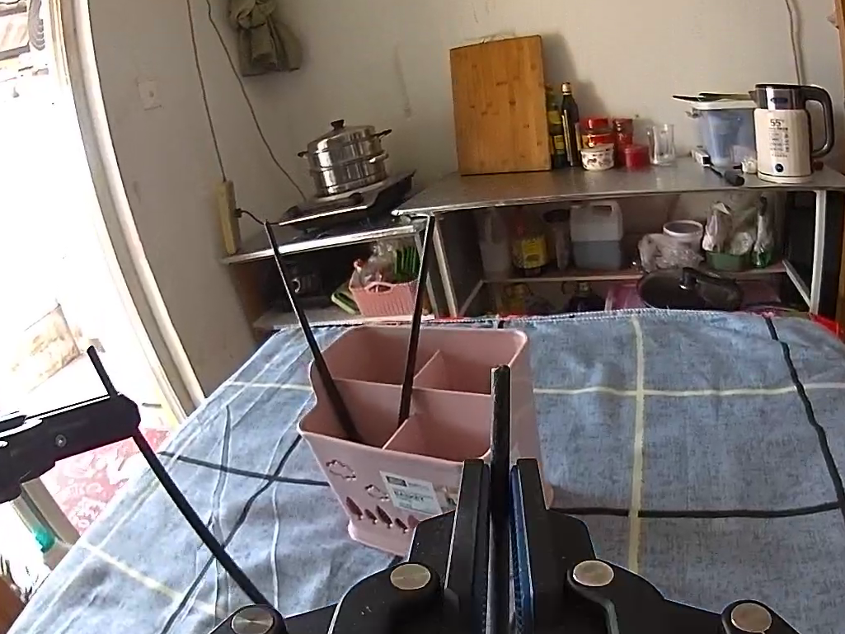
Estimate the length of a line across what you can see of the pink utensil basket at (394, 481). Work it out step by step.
Physical size ~ 14.9 cm
Edge pixels: (311, 449), (536, 423)
Size in the image = sqrt((536 - 311)**2 + (449 - 423)**2) = 226 px
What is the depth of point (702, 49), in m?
1.24
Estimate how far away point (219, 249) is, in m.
1.42
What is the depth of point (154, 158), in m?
1.15
